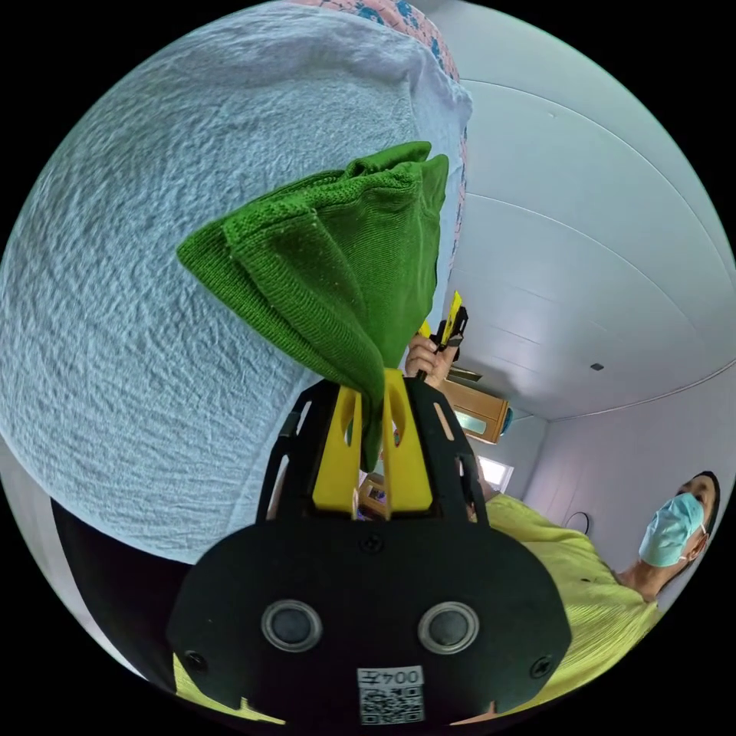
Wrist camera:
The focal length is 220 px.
In camera coordinates, point [218, 418] has a depth of 5.1 inches.
In camera coordinates, point [492, 303] has a depth of 60.0 inches.
The difference in camera distance, point [447, 266] minus point [220, 471], is 30.8 inches.
Measured point to point, point [447, 266] and point [508, 465] are 145.9 inches apart.
Of point [514, 225] and point [508, 465], the shallower in depth is point [514, 225].
Point [537, 311] sits 52.2 inches from the camera.
